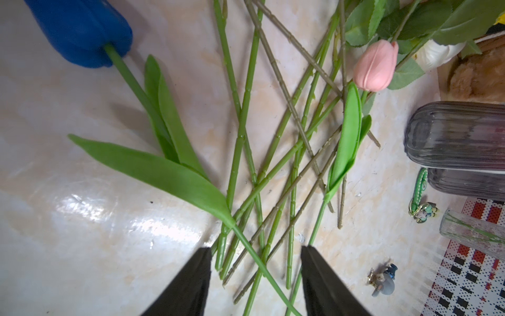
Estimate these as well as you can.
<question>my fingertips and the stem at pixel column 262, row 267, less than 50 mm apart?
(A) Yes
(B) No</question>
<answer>(B)</answer>
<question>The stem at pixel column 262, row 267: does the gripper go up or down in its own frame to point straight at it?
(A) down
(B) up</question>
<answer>(A)</answer>
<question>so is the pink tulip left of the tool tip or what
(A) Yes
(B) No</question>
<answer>(B)</answer>
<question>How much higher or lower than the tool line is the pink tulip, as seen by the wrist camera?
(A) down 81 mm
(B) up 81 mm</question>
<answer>(B)</answer>
